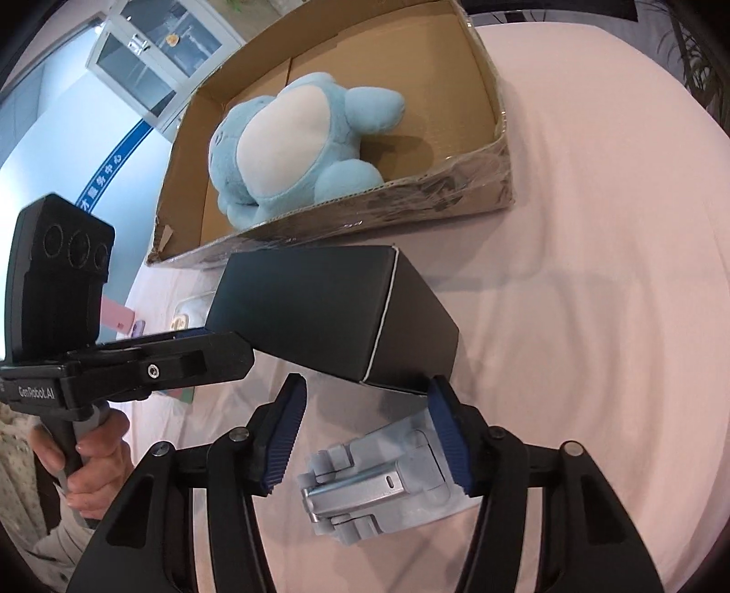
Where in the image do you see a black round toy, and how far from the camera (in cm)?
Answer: I can't spot any black round toy.
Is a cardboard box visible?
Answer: yes
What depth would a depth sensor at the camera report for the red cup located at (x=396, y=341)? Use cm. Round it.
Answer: There isn't a red cup in this view.
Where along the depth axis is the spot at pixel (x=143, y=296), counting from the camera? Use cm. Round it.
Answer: 54 cm
